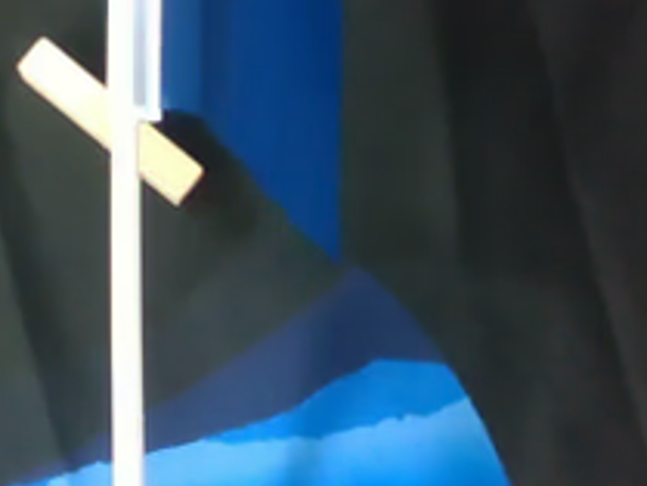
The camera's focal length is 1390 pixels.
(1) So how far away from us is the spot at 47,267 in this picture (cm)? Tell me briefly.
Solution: 50.3 cm.
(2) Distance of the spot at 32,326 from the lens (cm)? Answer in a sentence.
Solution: It's 50.1 cm away.
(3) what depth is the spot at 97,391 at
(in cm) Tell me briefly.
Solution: Around 50.1 cm.
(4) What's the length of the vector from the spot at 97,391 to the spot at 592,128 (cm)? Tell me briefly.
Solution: Just about 20.5 cm.
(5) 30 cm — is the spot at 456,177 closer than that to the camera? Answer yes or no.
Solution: no
